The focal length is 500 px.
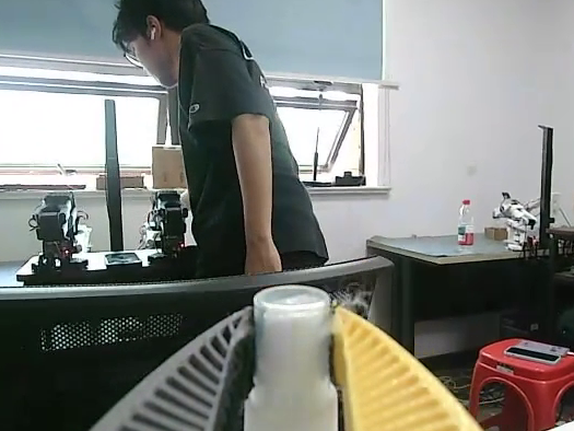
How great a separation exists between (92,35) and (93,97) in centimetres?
20.1

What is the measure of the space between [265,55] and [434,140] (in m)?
0.817

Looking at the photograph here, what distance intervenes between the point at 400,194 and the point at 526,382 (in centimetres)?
98.9

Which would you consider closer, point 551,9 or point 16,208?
point 16,208

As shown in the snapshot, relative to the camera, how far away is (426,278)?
186.8cm

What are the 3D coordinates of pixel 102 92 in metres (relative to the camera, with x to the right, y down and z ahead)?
(-0.627, -0.418, 1.708)

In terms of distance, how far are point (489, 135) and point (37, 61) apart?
5.907 ft

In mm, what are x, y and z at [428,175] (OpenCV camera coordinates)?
(602, -170, 2105)

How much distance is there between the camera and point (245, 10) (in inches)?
69.36

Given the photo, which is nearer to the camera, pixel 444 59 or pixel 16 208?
pixel 16 208

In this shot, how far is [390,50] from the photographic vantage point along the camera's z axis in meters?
2.001

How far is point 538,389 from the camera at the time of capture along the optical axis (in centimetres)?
120.0

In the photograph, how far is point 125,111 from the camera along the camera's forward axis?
1727 mm

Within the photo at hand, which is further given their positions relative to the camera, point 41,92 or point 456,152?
point 456,152

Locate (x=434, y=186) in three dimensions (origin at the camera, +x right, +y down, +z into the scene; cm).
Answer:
(63.3, -12.4, 211.6)

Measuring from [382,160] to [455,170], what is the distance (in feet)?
1.212

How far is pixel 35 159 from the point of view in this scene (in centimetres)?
167.1

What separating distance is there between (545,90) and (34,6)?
2.097 metres

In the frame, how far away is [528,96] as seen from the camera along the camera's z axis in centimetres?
224.6

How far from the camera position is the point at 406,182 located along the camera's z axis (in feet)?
6.795

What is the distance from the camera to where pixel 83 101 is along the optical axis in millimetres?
1696
